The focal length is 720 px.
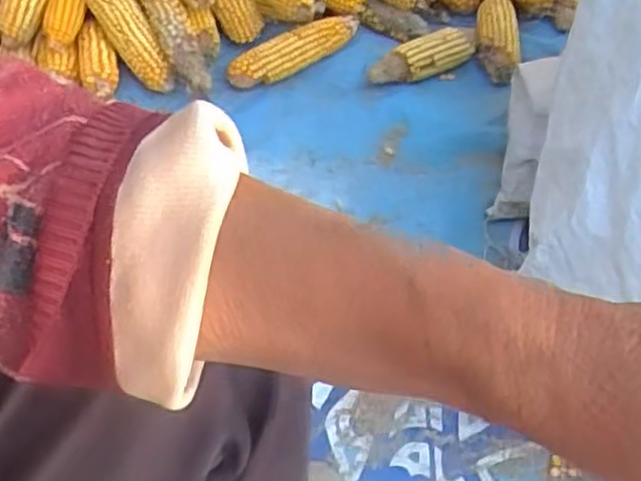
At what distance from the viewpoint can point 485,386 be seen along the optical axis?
0.466ft

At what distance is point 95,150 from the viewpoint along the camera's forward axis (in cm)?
17.0

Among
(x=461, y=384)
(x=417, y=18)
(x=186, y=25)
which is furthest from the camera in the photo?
(x=417, y=18)

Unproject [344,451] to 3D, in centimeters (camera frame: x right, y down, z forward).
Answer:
(2.2, 18.9, 64.6)

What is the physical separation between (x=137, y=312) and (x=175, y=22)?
0.69 meters

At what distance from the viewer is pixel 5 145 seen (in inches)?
6.87

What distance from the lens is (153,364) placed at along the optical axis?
175 mm

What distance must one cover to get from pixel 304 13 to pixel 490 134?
25.7 centimetres

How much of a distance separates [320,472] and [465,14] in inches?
24.33

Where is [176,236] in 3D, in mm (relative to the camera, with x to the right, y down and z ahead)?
(-32, -1, 160)

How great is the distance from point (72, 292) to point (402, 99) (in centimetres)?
70.2

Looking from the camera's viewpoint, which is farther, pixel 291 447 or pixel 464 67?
pixel 464 67

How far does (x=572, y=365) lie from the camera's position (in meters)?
0.14

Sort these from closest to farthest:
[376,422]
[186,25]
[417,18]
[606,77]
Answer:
[606,77], [376,422], [186,25], [417,18]

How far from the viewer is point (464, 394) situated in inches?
5.85

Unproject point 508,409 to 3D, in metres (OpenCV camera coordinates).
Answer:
(0.038, 0.034, 0.144)

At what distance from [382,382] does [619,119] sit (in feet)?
1.48

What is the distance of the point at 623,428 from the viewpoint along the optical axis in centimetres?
13.8

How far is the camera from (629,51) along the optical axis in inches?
21.64

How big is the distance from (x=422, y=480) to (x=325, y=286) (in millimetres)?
534

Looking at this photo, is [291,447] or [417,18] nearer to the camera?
[291,447]

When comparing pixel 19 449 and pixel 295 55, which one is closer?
pixel 19 449

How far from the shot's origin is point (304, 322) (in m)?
0.15
